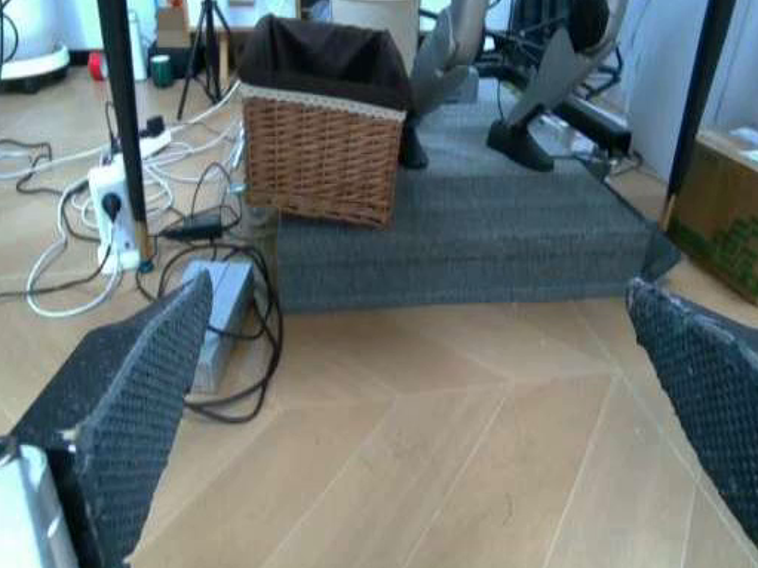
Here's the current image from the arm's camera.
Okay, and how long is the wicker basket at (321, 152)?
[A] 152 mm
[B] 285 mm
B

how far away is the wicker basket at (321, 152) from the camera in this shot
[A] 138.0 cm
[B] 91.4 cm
B

